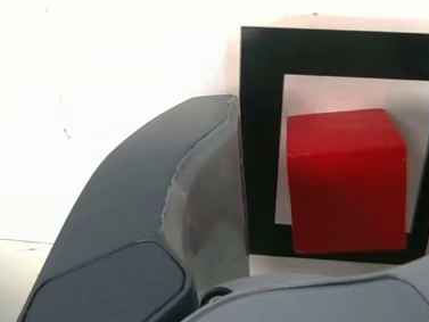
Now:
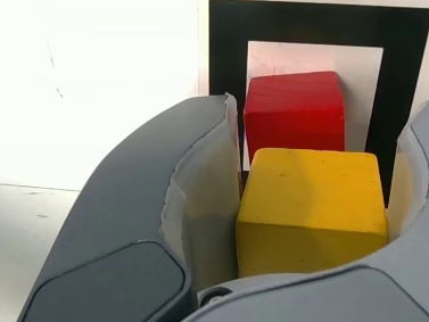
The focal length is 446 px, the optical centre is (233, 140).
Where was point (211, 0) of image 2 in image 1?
[243, 29]
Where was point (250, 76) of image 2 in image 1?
[287, 115]
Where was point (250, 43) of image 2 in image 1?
[287, 77]
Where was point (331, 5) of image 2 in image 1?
[381, 33]
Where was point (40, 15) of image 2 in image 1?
[49, 46]
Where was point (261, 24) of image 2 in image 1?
[300, 56]
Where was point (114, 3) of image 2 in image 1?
[134, 33]
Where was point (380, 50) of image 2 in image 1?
out of view
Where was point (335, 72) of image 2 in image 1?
[384, 109]
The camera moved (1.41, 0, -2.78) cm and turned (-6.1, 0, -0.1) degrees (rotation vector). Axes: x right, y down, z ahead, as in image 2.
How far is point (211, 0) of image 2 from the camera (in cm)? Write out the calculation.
Match in image 1: (243, 29)
Lens distortion: small
Corrected for the turn = (243, 29) rotated by (6.1, 0, 0.1) degrees = (244, -23)
Shift in x = 244 − 211 = 33 px
Pixels from centre = 244 − 233 = 11 px
Depth = (focal length × move right − pixels from centre × move ahead) ÷ shift = (446 × 1.41 − 11 × (-2.78)) ÷ 33 = (628.86 − (-30.58)) ÷ 33 = 659.44 ÷ 33 = 20.0 cm
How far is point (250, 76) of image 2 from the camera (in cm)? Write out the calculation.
Match in image 1: (287, 115)
Lens distortion: small
Corrected for the turn = (287, 115) rotated by (6.1, 0, 0.1) degrees = (288, 67)
Shift in x = 288 − 250 = 38 px
Pixels from centre = 288 − 233 = 55 px
Depth = (focal length × move right − pixels from centre × move ahead) ÷ shift = (446 × 1.41 − 55 × (-2.78)) ÷ 38 = (628.86 − (-152.9)) ÷ 38 = 781.76 ÷ 38 = 20.6 cm
